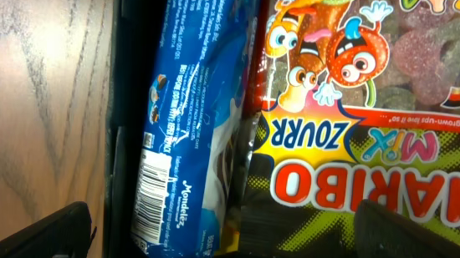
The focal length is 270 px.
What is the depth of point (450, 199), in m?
0.12
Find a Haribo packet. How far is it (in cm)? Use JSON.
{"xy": [368, 86], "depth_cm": 11.3}
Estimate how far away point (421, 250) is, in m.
0.06
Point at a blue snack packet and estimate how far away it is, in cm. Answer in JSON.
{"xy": [207, 42], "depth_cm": 10.2}
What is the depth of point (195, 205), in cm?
10.3
